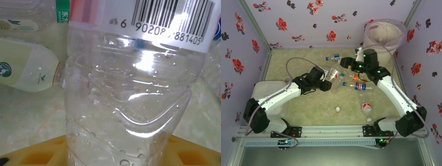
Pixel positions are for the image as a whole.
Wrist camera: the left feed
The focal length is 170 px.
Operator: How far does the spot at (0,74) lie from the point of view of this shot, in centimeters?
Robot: About 18.5 cm from the camera.
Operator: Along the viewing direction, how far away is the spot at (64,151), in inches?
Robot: 2.9 in or so.
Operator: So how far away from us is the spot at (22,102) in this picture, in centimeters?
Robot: Around 23.3 cm.
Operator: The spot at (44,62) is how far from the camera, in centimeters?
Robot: 19.5 cm.
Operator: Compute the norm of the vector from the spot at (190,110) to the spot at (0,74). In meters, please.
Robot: Roughly 0.297 m.
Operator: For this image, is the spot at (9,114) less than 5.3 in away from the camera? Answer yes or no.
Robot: No
